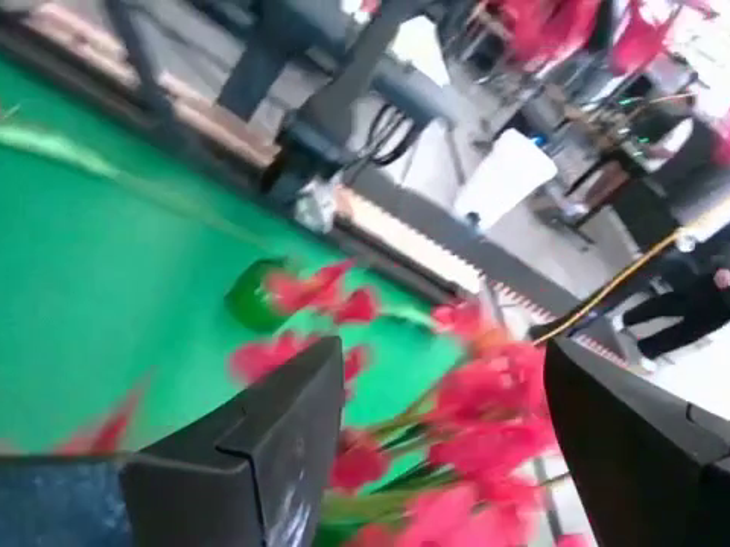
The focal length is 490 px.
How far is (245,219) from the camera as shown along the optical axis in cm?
64.6

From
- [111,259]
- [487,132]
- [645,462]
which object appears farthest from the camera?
[487,132]

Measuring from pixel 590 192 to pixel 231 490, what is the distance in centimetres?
615.0

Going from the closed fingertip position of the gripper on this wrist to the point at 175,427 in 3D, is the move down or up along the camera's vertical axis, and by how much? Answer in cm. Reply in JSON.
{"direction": "down", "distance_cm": 10.7}

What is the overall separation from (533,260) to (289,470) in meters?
4.304

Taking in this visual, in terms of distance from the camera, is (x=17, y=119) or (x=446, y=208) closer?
(x=17, y=119)

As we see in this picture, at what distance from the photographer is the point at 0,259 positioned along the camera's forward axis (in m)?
0.420

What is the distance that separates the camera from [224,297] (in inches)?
21.25

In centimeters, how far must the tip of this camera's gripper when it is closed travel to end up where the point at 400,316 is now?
60.7

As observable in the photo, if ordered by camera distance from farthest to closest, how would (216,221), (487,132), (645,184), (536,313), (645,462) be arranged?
(487,132) → (645,184) → (536,313) → (216,221) → (645,462)

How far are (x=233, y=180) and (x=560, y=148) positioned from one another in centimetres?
590.6

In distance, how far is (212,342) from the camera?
0.492 metres

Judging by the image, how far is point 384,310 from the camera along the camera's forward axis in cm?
69.3

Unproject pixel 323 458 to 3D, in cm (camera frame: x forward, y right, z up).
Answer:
(9.0, -0.7, -3.3)

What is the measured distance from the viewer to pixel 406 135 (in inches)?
54.98

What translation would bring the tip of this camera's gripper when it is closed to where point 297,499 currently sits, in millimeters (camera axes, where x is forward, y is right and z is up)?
(-32, -28, -15)

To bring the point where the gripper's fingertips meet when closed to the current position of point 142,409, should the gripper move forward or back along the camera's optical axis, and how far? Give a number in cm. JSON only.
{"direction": "forward", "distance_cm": 29.9}

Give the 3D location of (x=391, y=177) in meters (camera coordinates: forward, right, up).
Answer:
(3.479, 0.192, 0.676)

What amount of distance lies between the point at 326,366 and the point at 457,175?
444.3cm

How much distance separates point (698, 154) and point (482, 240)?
271.4 centimetres

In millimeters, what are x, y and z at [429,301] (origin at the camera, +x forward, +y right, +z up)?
(783, 104, -45)

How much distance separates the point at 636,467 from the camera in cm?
6.9

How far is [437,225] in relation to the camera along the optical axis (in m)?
3.401

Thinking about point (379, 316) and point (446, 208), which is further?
point (446, 208)

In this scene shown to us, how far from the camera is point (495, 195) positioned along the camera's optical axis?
381.2 cm

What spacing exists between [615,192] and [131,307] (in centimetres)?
581.1

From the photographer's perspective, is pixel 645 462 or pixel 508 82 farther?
pixel 508 82
